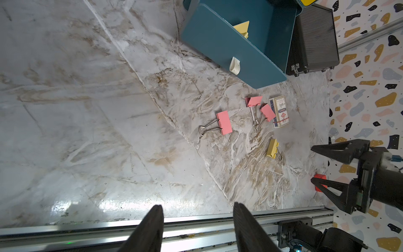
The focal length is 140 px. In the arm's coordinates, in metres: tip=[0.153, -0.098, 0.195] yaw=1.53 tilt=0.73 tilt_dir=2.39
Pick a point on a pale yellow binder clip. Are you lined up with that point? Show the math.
Pale yellow binder clip: pixel (272, 148)
Spot straight below the gripper: (146, 166)
Gap right in the picture ~ 0.342 m
Gap up in the picture ~ 0.020 m
Picture right, in the arm's axes = (cos(yaw), sin(yaw)) = (cos(1.53), sin(1.53)) = (0.041, 0.999)
Picture up, in the arm's axes = (-sin(yaw), cos(yaw)) = (-0.999, 0.041)
Move = gap right * picture right + gap up * picture up = 0.342 * (0.041, 0.999) + 0.020 * (-0.999, 0.041) = (-0.006, 0.342) m
Target = tip + move = (0.153, -0.098) + (-0.006, 0.342) = (0.147, 0.244) m
Distance to move = sqrt((-0.006)**2 + 0.342**2) = 0.342 m
Lined up (within 0.02 m)? 0.342 >= 0.02, so no
